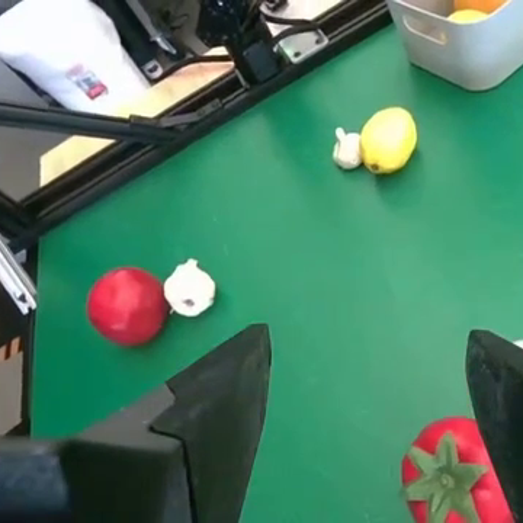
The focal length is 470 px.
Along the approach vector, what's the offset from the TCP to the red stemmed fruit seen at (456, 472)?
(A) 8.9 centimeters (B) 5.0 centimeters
(A) 8.9 centimeters
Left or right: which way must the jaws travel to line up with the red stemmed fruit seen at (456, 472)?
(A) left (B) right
(B) right
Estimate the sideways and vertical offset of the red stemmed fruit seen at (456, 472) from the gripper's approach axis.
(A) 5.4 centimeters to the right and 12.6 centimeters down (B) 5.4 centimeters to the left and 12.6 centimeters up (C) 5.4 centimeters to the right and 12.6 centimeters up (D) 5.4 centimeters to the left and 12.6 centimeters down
(A) 5.4 centimeters to the right and 12.6 centimeters down
